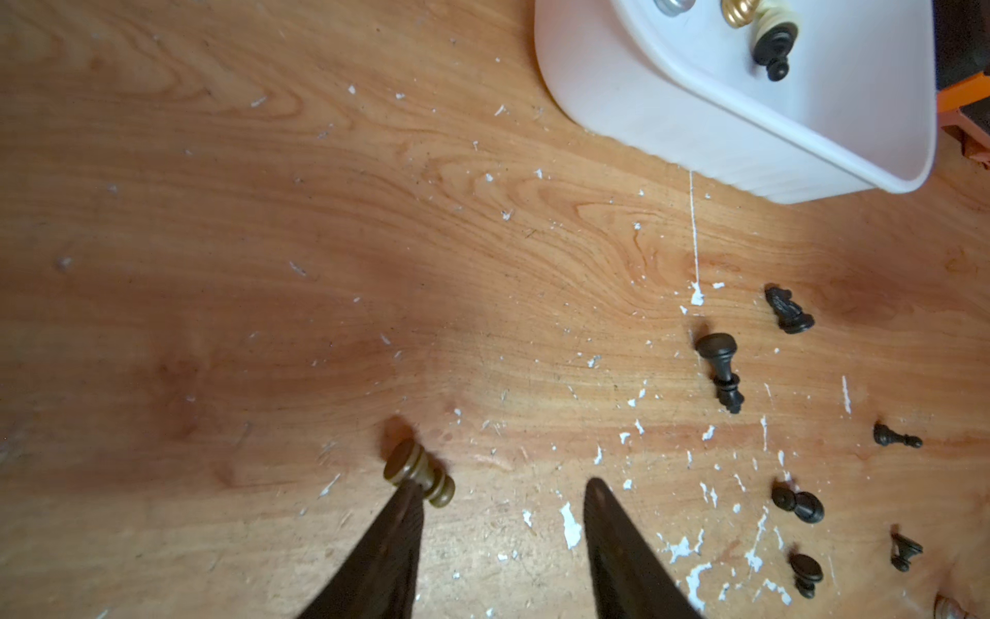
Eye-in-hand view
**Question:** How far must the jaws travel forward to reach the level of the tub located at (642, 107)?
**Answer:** 10.0 cm.

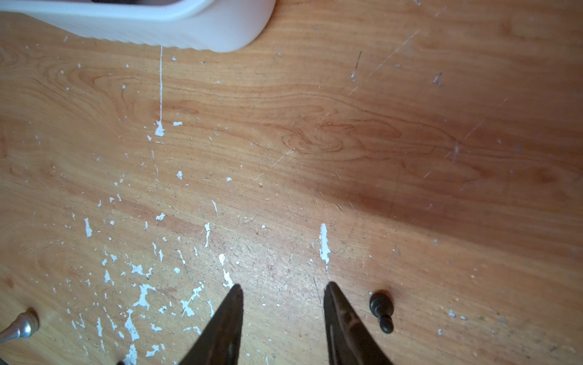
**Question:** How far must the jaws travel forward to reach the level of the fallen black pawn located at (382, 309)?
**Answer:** 2.5 cm.

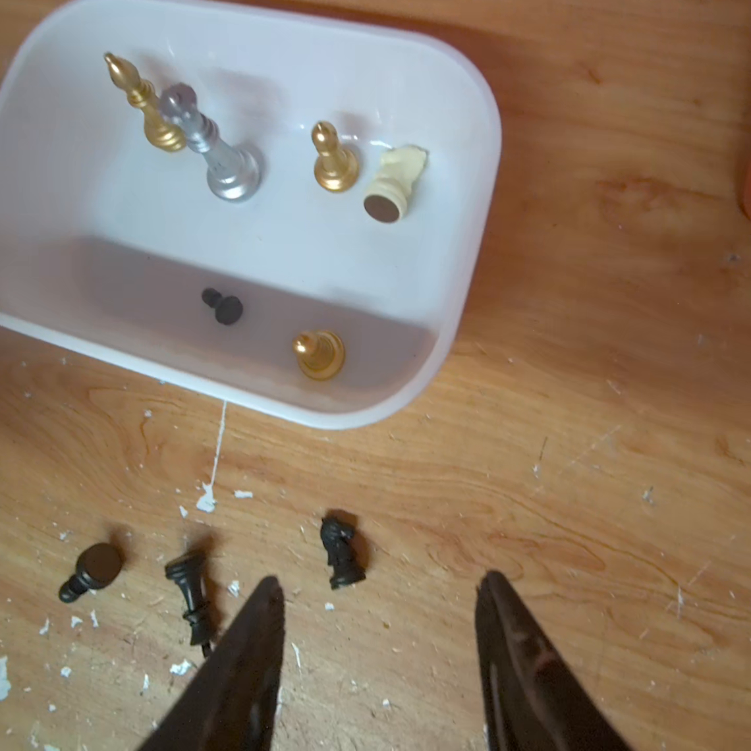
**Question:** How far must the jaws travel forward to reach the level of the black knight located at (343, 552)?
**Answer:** 8.9 cm.

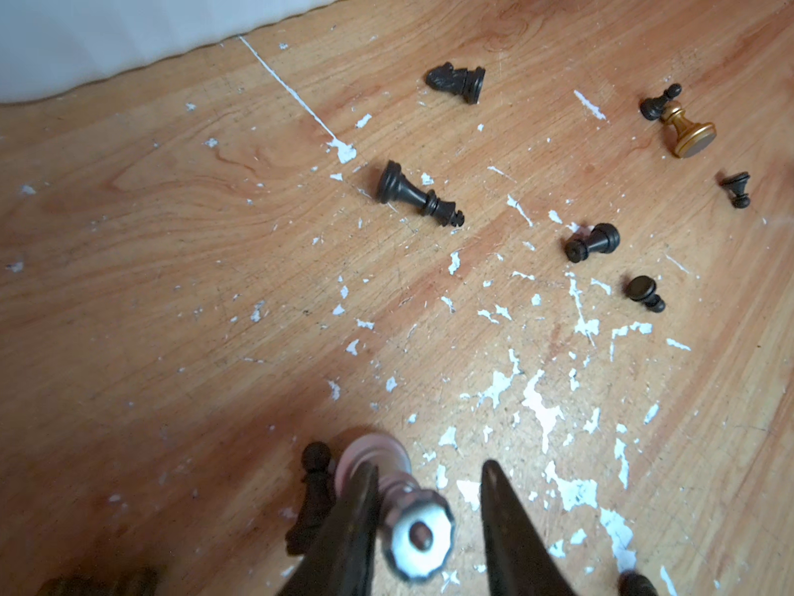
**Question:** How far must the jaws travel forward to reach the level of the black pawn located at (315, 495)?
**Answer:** 1.6 cm.

